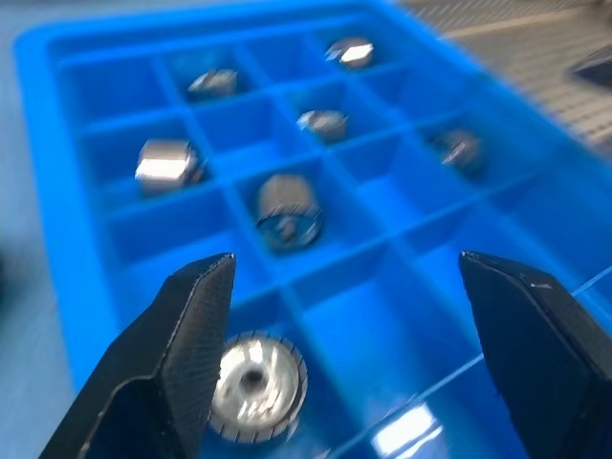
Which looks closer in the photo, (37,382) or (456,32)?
(37,382)

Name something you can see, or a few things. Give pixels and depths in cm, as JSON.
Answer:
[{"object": "metal roller", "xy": [254, 385], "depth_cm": 12.4}]

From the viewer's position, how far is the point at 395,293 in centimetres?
16.7

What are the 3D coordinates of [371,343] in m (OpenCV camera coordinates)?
(0.028, 0.048, 0.162)

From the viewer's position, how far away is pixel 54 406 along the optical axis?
12.9cm

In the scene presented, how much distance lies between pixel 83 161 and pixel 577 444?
182mm

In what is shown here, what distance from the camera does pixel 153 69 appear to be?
0.679 feet

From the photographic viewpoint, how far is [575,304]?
67mm

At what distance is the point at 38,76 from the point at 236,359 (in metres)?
0.155

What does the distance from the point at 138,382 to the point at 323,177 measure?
144mm

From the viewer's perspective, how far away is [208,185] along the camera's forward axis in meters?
0.164

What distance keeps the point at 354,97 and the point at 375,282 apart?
0.117 m

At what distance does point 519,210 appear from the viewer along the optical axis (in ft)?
0.669

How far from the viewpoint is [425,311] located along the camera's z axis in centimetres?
15.3

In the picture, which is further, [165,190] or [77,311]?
[165,190]

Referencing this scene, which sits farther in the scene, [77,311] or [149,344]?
[77,311]

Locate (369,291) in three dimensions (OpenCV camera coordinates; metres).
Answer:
(0.030, 0.028, 0.177)

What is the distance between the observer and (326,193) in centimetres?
18.8
